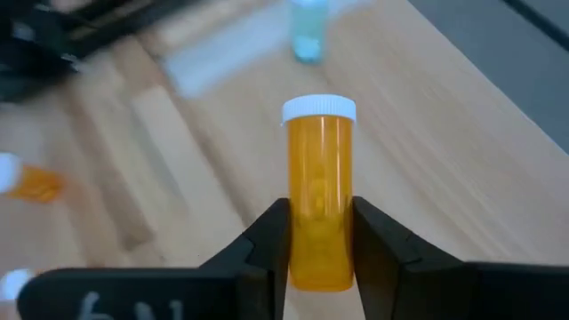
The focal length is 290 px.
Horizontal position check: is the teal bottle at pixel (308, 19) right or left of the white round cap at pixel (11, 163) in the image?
Right
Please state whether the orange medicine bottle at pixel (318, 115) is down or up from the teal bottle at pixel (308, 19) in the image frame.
Down
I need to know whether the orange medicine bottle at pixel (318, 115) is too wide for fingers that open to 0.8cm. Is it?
Yes
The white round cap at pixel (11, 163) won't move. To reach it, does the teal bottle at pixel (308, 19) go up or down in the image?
Down
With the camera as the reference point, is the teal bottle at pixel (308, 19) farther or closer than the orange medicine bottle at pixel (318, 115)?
Farther
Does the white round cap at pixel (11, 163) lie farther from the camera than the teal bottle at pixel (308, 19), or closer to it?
Farther
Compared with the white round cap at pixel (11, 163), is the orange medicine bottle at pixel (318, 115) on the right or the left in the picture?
Right
